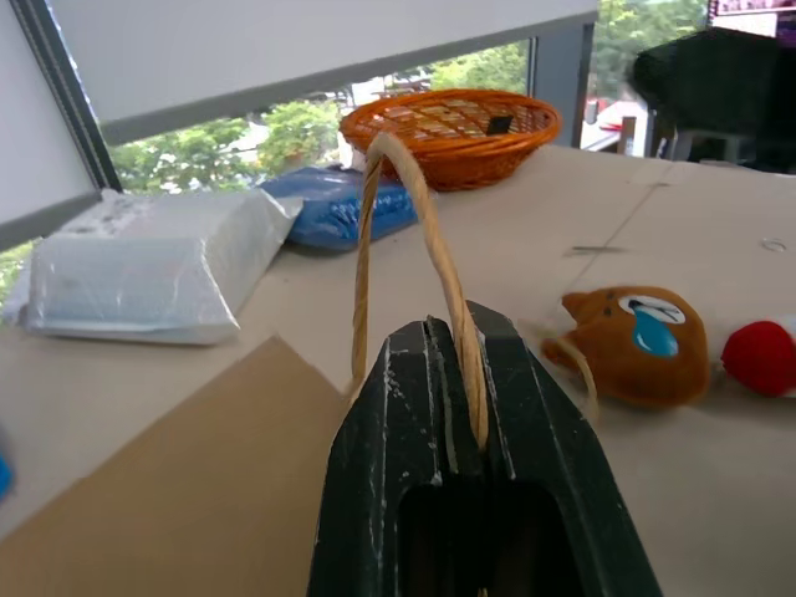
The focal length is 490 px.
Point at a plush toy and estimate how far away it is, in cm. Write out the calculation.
Pixel: (639, 336)
Endpoints: (582, 351), (705, 341)
Size in the image = √((705 - 582)² + (351 - 341)²) = 123 px
Actual size ≈ 7.1 cm
Depth = focal length × actual size / size in the image = 490 × 7.1 / 123 = 28.3 cm
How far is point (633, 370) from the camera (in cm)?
27.7
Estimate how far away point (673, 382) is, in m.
0.274
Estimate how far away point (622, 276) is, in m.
0.414
